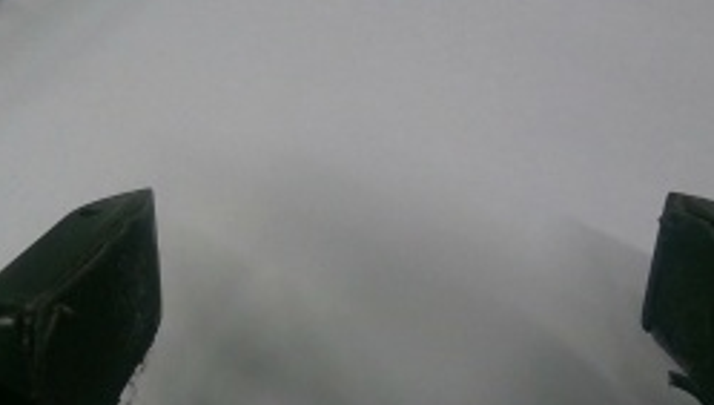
<question>Say which is nearer to the lens: the spot at [457, 119] or the spot at [176, 357].</question>
<answer>spot at [176, 357]</answer>
<question>What distance is the spot at [359, 185] from the camera at (inches)?</question>
<answer>5.4</answer>
<question>depth of the spot at [640, 21]
(Unit: inches)</question>
<answer>6.7</answer>
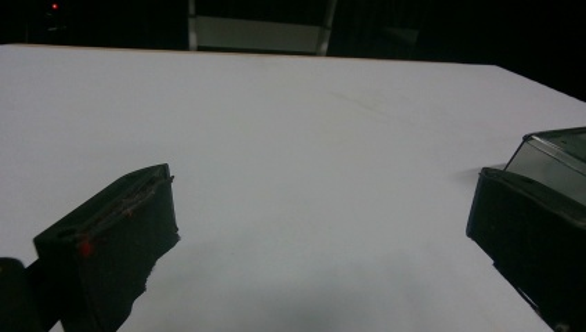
<question>Say which is nearer to the lens: the spot at [155, 107] or the spot at [454, 208].</question>
<answer>spot at [454, 208]</answer>
<question>What distance is the box at [552, 157] from the camera at (inches)?</question>
<answer>7.6</answer>
<question>depth of the spot at [90, 65]
(Unit: inches)</question>
<answer>11.9</answer>
